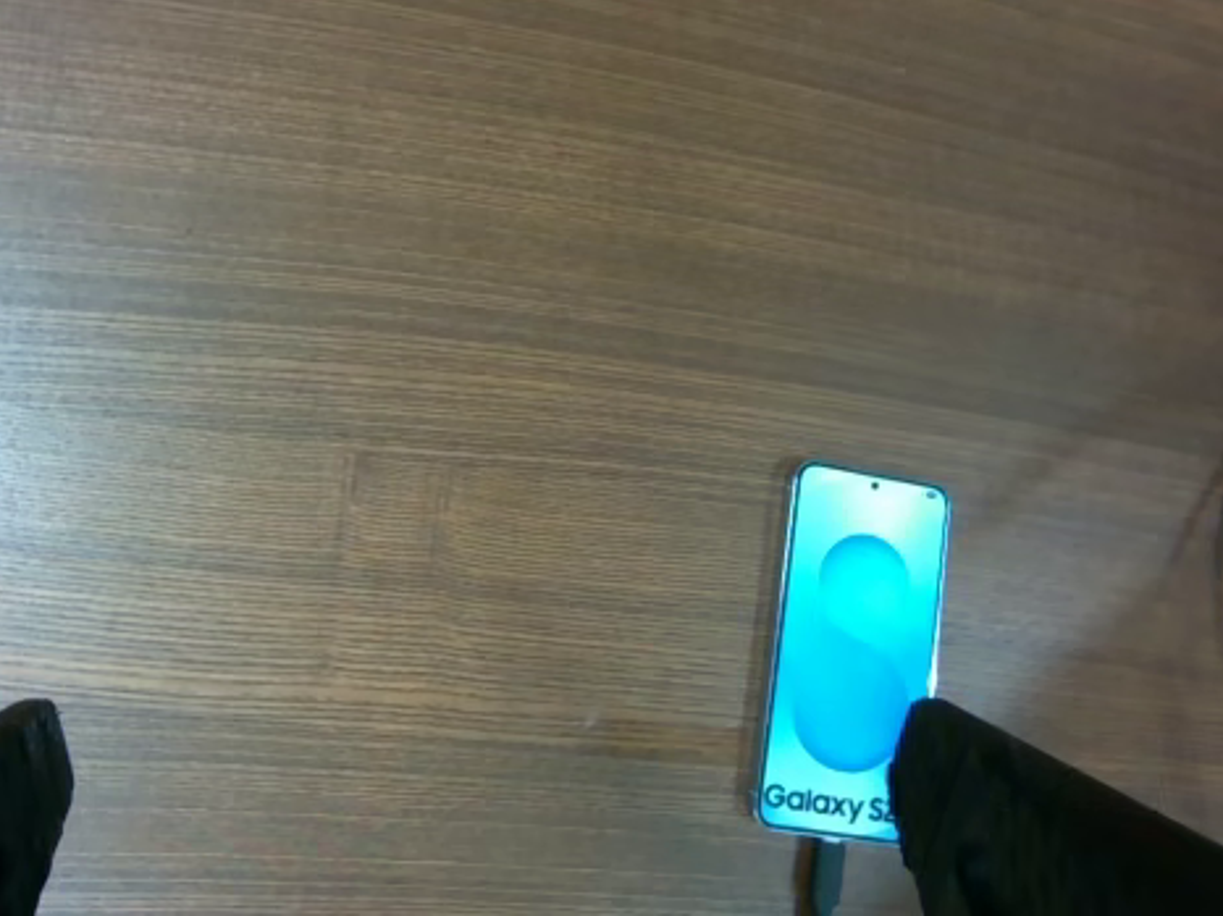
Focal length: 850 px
Range to the phone in centimetres? Answer: Around 34.9 cm.
Next: overall length of the phone. Use centimetres. Answer: 14.6 cm end to end.
